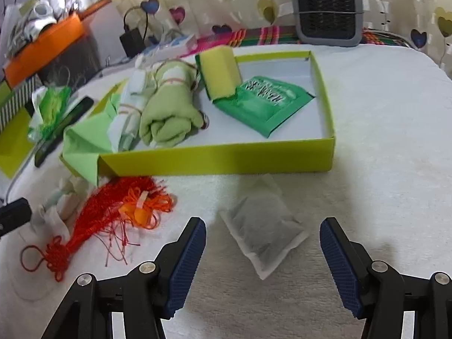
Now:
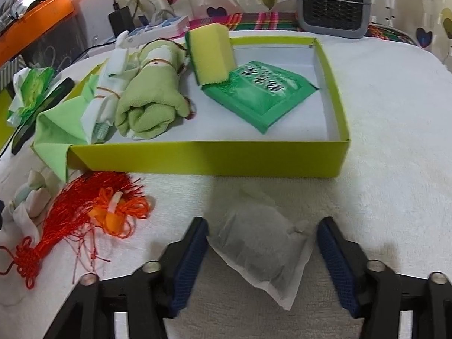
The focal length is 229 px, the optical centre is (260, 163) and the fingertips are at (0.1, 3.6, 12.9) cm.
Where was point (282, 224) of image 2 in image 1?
[282, 212]
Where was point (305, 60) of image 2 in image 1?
[302, 71]
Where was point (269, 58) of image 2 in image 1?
[270, 72]
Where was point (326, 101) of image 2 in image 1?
[320, 107]
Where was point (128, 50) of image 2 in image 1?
[145, 71]
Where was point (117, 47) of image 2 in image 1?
[136, 69]
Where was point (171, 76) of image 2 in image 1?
[185, 92]
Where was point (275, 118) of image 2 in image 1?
[276, 125]
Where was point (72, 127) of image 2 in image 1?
[97, 140]
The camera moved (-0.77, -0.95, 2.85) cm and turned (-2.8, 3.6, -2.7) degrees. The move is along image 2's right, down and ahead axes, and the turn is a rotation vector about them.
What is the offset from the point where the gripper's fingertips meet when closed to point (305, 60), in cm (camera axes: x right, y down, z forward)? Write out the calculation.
Match in image 1: (302, 71)
Lens distortion: noticeable, but triangulation still works here
Without the rotation = (302, 71) rotated by (2.8, -3.6, 2.7) degrees = (293, 61)
Disparity in x = 293 - 305 = -12 px
Pixels from centre = 293 - 260 = 33 px
Depth = (focal length * move right - pixels from centre * move ahead) / disparity = (229 * (-0.77) - 33 * 2.85) / (-12) = (-176.33 - 94.05) / (-12) = -270.38 / (-12) = 22.5 cm
Right of the camera: about 4.8 cm
Down from the camera: about -11.1 cm
From the fingertips = (right, down, depth) - fingertips = (4.8, -11.1, 22.5) - (0.1, 3.6, 12.9) = (4.7, -14.7, 9.6) cm
Between the fingers? no
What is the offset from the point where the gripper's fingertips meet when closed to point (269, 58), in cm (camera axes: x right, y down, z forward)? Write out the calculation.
Match in image 1: (270, 72)
Lens distortion: small
Without the rotation = (270, 72) rotated by (2.8, -3.6, 2.7) degrees = (260, 59)
Disparity in x = 260 - 269 = -9 px, too small to triangulate
Depth: about 22.2 cm
Right of the camera: about 0.9 cm
Down from the camera: about -11.0 cm
From the fingertips = (right, down, depth) - fingertips = (0.9, -11.0, 22.2) - (0.1, 3.6, 12.9) = (0.8, -14.6, 9.3) cm
Between the fingers? no
